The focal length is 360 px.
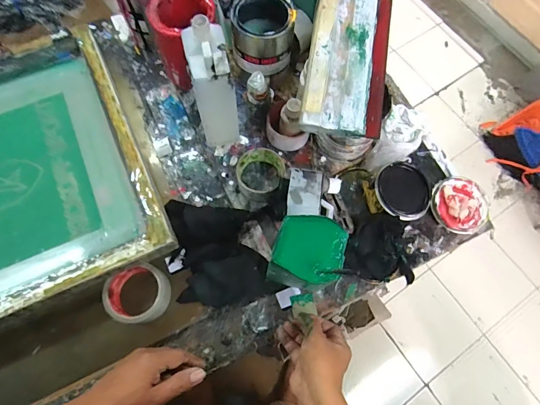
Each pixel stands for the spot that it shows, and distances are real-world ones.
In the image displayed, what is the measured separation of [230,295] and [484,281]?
4.115ft

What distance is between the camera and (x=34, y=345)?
579mm

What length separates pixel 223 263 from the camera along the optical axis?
0.596 m

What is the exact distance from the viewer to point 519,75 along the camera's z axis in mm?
1770

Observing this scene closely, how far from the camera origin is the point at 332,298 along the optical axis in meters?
0.609

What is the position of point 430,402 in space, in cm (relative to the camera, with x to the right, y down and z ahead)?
(57.6, 71.7, 129.2)

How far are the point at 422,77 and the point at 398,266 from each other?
61.36 inches

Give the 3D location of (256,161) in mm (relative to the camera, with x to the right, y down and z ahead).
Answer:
(-25, -75, 664)

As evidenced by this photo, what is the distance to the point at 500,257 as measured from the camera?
56.76 inches

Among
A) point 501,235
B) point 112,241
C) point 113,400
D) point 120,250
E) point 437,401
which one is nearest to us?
point 113,400

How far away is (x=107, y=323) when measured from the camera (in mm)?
596

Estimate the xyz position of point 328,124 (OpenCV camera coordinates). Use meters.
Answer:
(0.083, -0.111, 0.516)

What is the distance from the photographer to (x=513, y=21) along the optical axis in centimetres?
177.1

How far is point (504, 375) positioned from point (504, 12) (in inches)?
66.51

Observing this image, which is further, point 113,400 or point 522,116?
point 522,116

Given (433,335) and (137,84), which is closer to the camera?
(137,84)

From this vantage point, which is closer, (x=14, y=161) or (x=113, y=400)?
(x=113, y=400)

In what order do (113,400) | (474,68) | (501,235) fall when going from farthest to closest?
1. (474,68)
2. (501,235)
3. (113,400)

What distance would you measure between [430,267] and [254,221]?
3.581 ft

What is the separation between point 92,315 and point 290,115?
466 mm

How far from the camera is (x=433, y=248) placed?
2.110 ft

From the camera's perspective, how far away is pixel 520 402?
1330mm

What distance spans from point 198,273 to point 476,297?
127.4 centimetres
